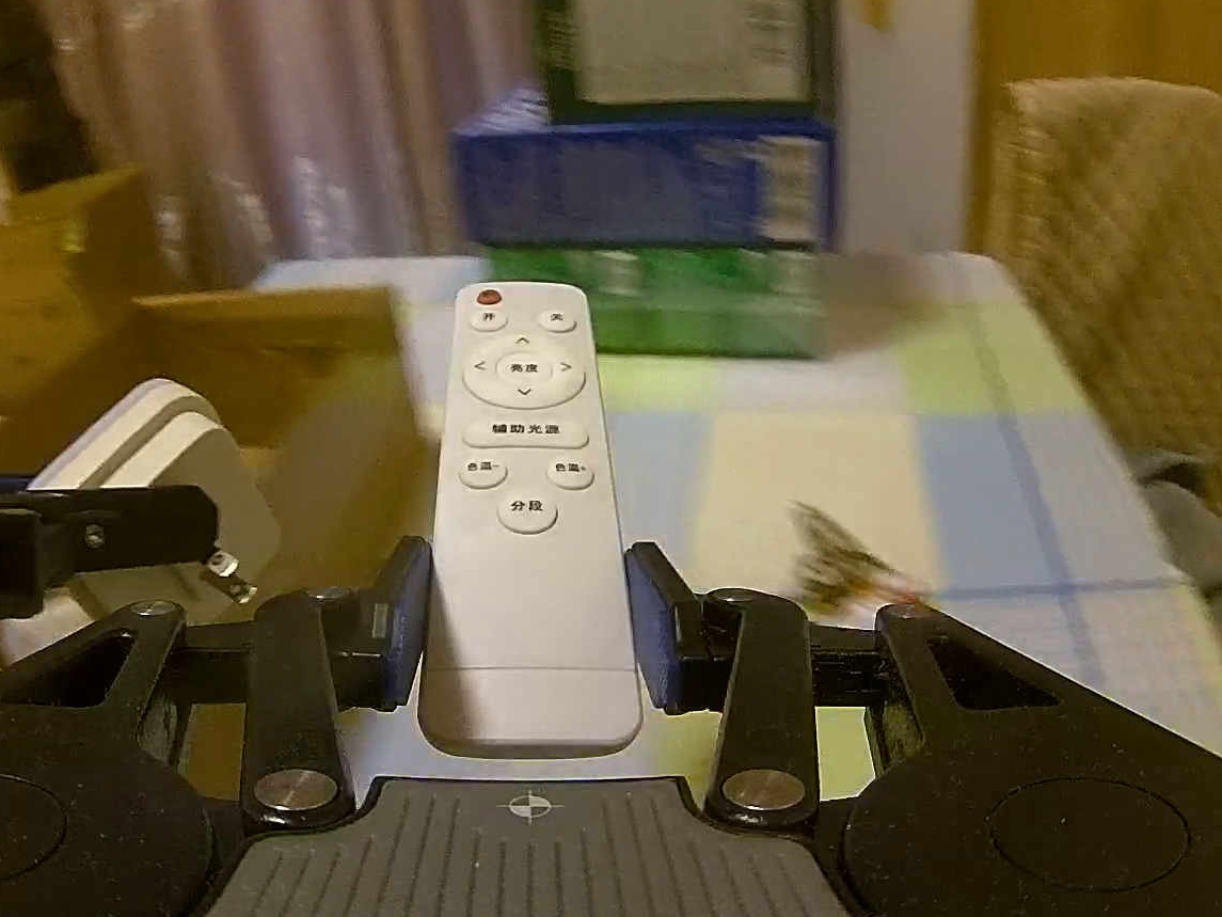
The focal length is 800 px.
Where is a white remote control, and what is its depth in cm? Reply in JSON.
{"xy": [527, 653], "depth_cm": 12.1}
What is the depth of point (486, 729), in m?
0.111
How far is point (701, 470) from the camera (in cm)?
50.8
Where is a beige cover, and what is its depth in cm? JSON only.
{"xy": [1149, 215], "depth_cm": 59.4}
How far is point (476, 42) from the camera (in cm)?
151.1
